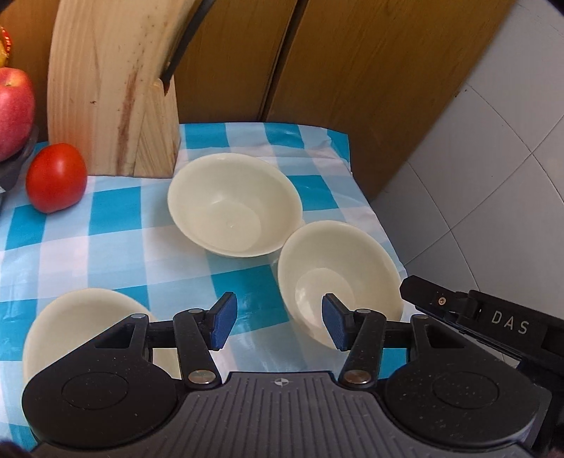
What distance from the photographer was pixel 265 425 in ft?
0.145

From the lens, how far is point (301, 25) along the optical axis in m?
0.238

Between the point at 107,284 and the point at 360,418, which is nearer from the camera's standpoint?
the point at 360,418

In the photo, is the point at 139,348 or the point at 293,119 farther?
the point at 293,119

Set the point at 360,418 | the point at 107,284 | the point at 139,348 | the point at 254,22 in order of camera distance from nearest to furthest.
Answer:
the point at 360,418
the point at 139,348
the point at 107,284
the point at 254,22

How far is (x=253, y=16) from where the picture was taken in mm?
217

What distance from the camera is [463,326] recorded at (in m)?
0.107

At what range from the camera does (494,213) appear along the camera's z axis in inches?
14.86

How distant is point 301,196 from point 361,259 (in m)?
0.110

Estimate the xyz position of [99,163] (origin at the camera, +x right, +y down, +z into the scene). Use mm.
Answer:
(-194, -80, 224)

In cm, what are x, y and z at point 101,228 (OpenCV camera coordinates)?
(-17.1, -0.9, 20.9)

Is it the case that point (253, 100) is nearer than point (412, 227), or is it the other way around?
point (253, 100)

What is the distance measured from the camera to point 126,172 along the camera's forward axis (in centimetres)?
24.5

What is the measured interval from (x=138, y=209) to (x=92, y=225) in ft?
0.166

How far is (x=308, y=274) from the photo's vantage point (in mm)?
236

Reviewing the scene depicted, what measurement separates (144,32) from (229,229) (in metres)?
0.195

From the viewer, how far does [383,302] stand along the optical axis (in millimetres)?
219

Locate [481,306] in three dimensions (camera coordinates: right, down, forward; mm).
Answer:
(100, 34, 101)

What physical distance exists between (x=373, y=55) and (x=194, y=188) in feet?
1.007

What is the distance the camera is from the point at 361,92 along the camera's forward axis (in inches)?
13.90

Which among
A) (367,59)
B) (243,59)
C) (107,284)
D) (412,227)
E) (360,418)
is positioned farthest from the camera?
(412,227)

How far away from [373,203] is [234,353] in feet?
2.016

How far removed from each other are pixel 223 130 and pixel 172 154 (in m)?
0.098
